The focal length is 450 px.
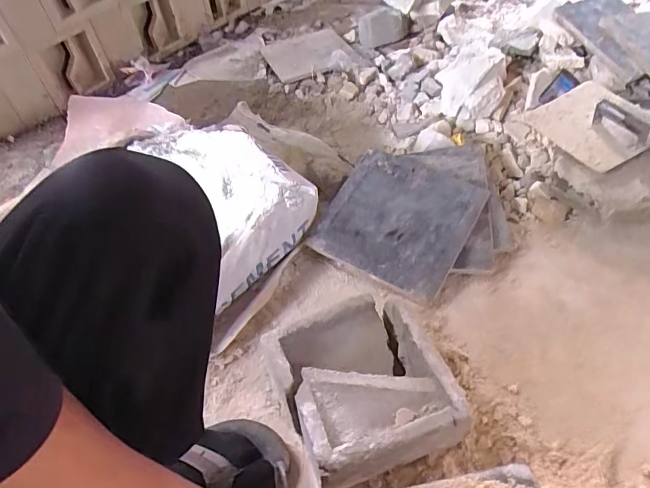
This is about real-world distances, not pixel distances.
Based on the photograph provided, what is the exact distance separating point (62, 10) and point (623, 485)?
1.449 metres

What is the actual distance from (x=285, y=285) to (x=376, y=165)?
0.932ft

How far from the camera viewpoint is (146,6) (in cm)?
123.5

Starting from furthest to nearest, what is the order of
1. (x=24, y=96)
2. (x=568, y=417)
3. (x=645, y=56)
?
(x=24, y=96) > (x=645, y=56) > (x=568, y=417)

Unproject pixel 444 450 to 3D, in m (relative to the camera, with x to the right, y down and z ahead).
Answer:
(0.152, 0.262, 0.570)

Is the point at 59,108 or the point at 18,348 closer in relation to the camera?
the point at 18,348

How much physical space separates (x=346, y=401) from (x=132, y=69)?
111.0 centimetres

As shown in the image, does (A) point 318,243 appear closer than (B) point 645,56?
Yes

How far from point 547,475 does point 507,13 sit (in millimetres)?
1371

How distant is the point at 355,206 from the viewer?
0.819m

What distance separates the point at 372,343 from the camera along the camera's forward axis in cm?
63.0

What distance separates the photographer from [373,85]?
1.221 m

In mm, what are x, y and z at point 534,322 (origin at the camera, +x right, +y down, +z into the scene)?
(329, 124, 705)

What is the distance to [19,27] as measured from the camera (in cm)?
106.4

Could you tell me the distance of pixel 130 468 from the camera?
0.868ft

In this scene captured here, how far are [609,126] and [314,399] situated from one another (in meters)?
0.732

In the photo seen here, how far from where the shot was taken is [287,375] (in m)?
0.572

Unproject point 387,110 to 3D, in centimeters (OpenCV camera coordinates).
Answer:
(15.6, -33.1, 111.6)

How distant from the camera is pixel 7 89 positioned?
3.608ft

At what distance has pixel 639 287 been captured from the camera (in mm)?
722

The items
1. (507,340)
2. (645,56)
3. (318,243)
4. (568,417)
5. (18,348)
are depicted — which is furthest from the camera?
(645,56)

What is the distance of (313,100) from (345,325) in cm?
76.1

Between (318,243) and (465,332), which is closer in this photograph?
(465,332)
